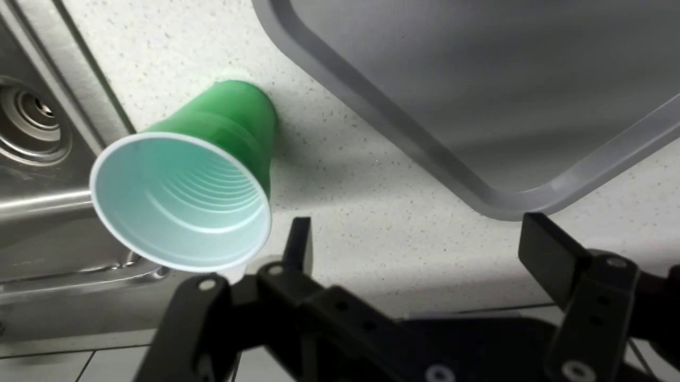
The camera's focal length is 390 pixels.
**Which is the closer of the two, the point at 54,262 or the point at 542,265?**
Comparing the point at 54,262 and the point at 542,265, the smaller distance from the camera belongs to the point at 542,265.

**Estimate the distance from the camera to the point at 118,130.**
Measured from the camera, the point at 118,130 is 30.8 centimetres away.

**In this picture, how far from the camera is the point at 10,300?**
From where the picture was taken, the point at 10,300 is about 44.1 centimetres away.

**whether the point at 227,245 is farther from the viewer than the point at 494,218
(Y/N)**
N.

